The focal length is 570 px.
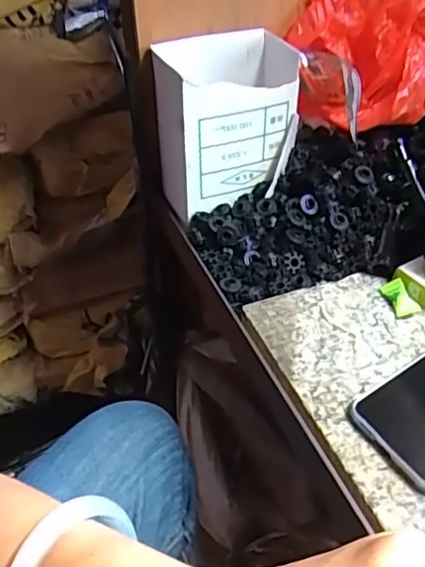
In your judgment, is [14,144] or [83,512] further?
[14,144]

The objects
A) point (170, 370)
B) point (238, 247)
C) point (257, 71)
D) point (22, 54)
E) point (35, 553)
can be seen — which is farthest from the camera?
point (22, 54)

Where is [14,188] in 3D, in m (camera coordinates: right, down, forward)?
(-0.347, -0.167, 1.017)

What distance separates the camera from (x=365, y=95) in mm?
572

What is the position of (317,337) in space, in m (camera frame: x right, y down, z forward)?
(0.081, 0.041, 0.438)

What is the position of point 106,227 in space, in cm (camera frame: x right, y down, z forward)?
(-20.3, -10.7, 110.7)

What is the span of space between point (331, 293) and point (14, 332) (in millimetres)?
998

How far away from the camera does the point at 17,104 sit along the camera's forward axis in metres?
0.897

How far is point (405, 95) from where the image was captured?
0.527 metres

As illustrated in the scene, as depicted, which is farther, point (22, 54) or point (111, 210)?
point (111, 210)

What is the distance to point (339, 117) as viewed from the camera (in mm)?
564

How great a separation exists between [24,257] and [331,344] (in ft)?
2.437

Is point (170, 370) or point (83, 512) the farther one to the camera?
point (170, 370)

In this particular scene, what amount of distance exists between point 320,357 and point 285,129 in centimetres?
24.0

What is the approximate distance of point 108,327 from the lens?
1302 mm

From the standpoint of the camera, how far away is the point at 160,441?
0.509 metres

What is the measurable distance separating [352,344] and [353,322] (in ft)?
0.082

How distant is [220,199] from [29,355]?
917 millimetres

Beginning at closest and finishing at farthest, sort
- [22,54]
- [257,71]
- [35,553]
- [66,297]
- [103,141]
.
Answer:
[35,553], [257,71], [22,54], [103,141], [66,297]

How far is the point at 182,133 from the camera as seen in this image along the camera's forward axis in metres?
0.514

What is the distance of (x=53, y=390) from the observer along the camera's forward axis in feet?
4.400

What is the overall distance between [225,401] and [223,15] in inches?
20.98

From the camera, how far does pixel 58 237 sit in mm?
1074
